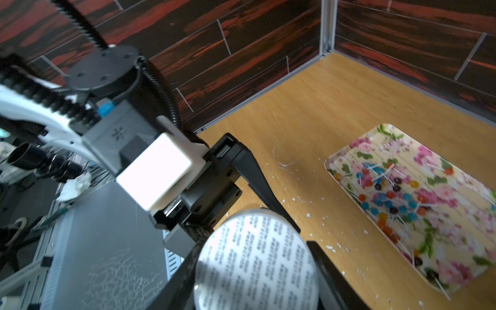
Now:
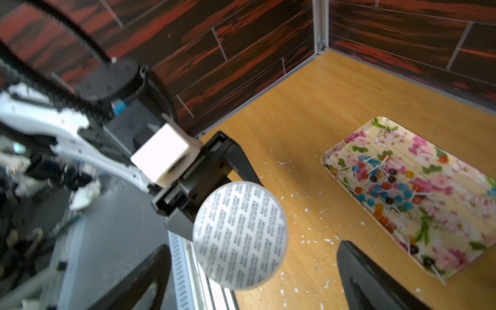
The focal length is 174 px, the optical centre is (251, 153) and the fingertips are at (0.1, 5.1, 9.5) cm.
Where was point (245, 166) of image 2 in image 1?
[257, 178]
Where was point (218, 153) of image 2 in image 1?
[226, 160]
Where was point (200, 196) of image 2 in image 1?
[204, 207]
